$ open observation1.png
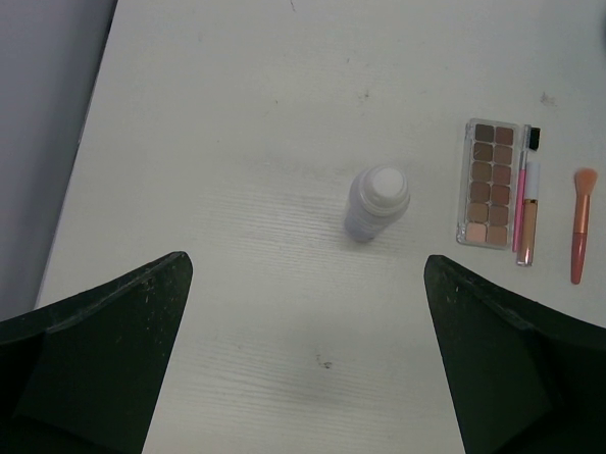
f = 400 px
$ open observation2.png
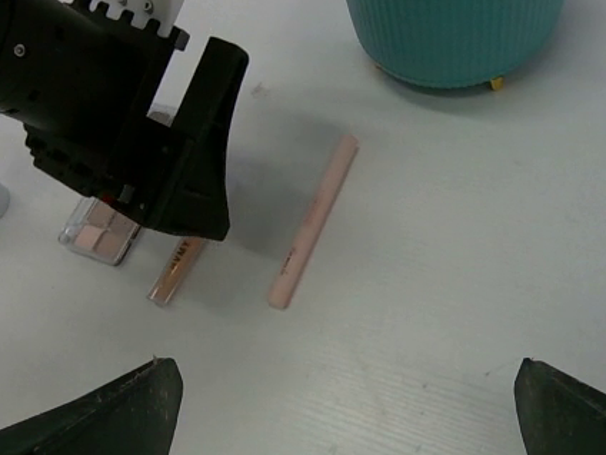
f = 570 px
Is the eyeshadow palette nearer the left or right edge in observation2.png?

left

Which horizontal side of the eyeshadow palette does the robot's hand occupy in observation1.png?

left

